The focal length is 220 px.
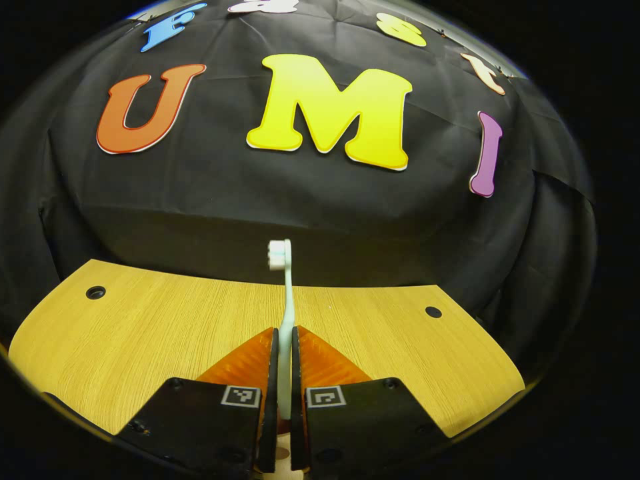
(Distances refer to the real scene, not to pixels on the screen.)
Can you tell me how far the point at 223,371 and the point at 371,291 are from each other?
0.48 metres

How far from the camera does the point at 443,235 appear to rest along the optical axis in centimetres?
51.3

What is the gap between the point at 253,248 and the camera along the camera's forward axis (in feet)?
1.41

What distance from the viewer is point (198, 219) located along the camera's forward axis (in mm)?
381

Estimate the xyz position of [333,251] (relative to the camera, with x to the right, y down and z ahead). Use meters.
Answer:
(0.031, 0.029, 0.468)

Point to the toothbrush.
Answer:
(288, 319)

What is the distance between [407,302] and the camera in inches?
19.40

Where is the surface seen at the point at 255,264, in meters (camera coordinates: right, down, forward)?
(-0.140, 0.060, 0.444)

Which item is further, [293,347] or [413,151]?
[413,151]

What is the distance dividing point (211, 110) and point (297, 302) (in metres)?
0.49

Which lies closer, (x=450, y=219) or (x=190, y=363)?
(x=190, y=363)

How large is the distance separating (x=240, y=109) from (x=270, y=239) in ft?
1.04

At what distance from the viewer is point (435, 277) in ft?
1.86

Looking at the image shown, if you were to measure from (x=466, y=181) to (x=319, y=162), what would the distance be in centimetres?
40.8

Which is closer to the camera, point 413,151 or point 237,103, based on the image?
point 237,103

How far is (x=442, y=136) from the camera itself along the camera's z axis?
1.352 feet

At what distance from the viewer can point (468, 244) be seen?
531 mm

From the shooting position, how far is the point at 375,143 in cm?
39.2
